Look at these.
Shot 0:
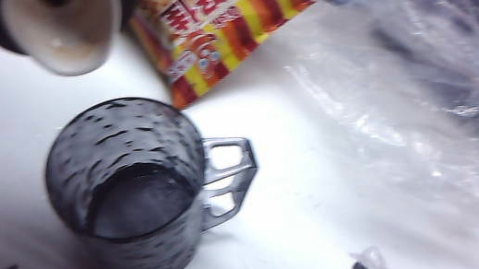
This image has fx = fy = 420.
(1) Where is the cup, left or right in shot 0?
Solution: Left
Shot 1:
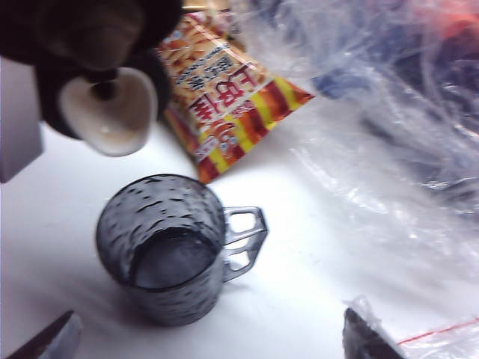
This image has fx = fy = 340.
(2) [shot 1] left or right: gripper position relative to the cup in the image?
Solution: Right
